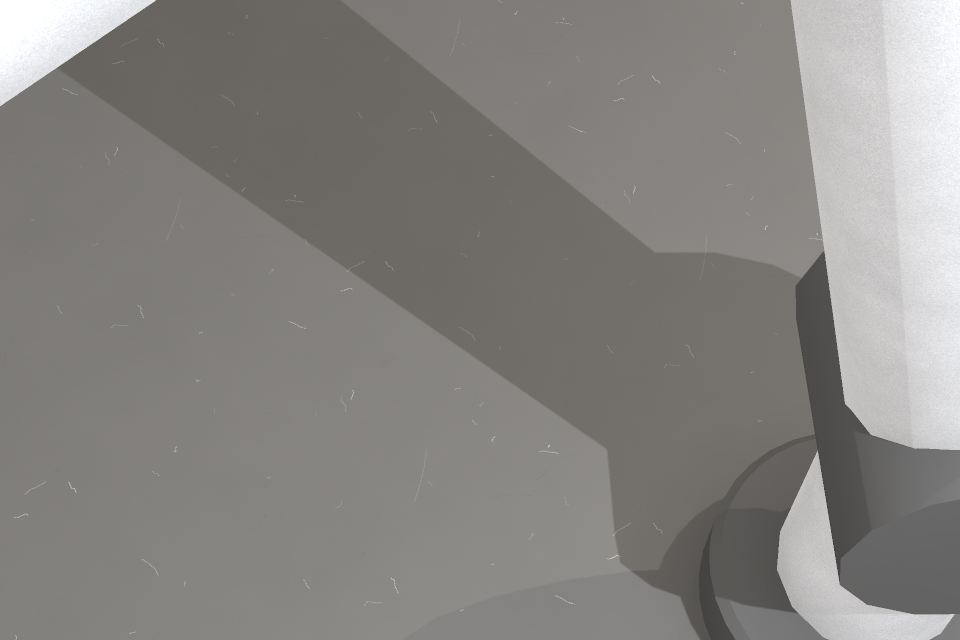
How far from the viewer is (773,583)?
0.709m

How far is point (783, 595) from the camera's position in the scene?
2.319 ft

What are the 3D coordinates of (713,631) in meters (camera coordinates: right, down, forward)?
(0.097, 0.130, 0.722)

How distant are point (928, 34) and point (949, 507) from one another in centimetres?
21.0

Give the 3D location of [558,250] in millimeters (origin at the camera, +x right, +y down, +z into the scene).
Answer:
(38, -34, 835)

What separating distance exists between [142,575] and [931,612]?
32.5 cm

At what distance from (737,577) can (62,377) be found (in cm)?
31.4

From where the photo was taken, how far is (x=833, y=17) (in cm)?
39.4

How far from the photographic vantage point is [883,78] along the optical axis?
40.0 centimetres

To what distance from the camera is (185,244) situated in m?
0.825

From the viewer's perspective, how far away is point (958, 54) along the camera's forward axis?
1.263 feet

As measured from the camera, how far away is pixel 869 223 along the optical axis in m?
0.458

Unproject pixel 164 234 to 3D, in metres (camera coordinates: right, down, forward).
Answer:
(-0.151, -0.041, 0.828)

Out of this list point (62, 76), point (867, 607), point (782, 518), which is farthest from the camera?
point (62, 76)

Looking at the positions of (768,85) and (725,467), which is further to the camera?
(768,85)

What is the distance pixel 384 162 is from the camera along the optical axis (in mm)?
858

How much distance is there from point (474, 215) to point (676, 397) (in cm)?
13.6

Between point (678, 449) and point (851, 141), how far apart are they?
36.4cm

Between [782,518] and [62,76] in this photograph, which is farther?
[62,76]

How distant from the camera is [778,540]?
28.34 inches

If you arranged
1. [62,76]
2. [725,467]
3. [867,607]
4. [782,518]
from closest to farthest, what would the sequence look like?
[867,607] < [782,518] < [725,467] < [62,76]

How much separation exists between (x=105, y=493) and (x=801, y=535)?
299 mm
